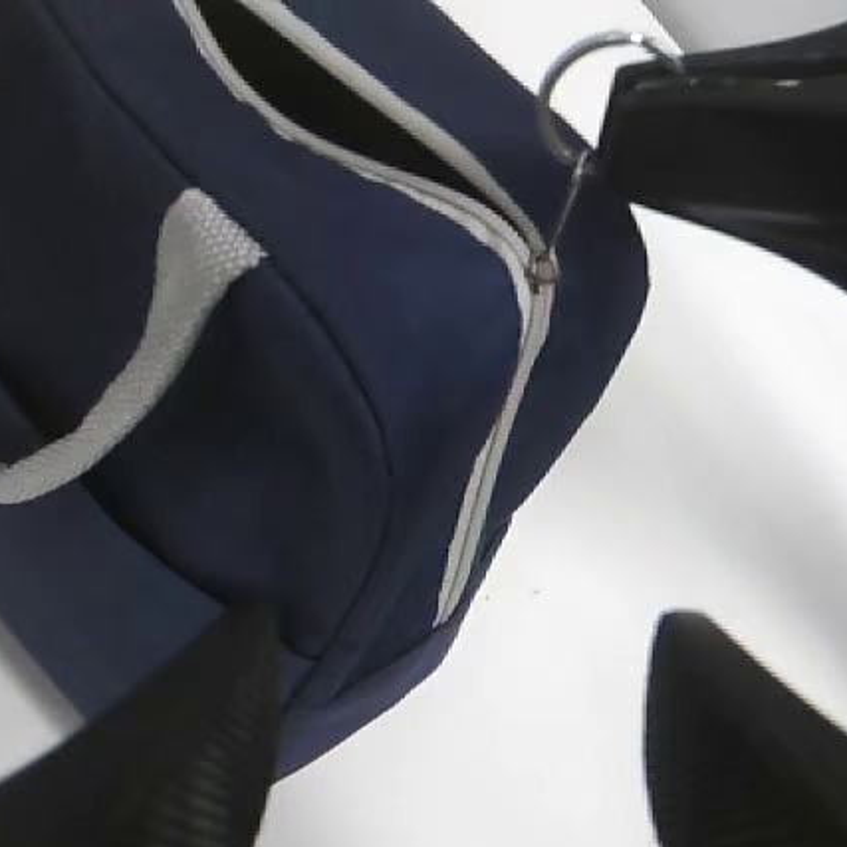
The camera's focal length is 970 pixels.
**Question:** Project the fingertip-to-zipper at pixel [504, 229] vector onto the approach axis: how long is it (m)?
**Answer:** The zipper at pixel [504, 229]: 0.105 m.

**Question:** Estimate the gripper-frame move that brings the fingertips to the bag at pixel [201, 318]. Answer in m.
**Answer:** Go 0.052 m to the left, 0.027 m up and 0.086 m forward.

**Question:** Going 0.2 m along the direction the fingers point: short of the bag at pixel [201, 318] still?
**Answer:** no

